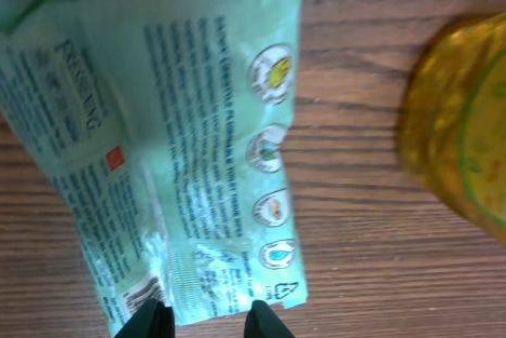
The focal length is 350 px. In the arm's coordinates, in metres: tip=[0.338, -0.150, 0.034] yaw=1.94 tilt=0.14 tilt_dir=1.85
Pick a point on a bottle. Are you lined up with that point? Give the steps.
Bottle: at (473, 120)
Spot straight below the gripper: (184, 234)
Offset right in the image ≈ 0.077 m
Offset up in the image ≈ 0.050 m
Image right, in the arm's axes = (cos(yaw), sin(yaw)) = (cos(1.94), sin(1.94)) = (-0.361, 0.933)
Image up, in the arm's axes = (-sin(yaw), cos(yaw)) = (-0.933, -0.361)
Move = offset right * image right + offset up * image up = 0.077 * (-0.361, 0.933) + 0.050 * (-0.933, -0.361) = (-0.074, 0.054) m
Target = tip + move = (0.338, -0.150) + (-0.074, 0.054) = (0.264, -0.096) m
Length of the move = sqrt((-0.074)^2 + 0.054^2) = 0.092 m
Lined up (within 0.02 m)? 0.092 >= 0.02, so no
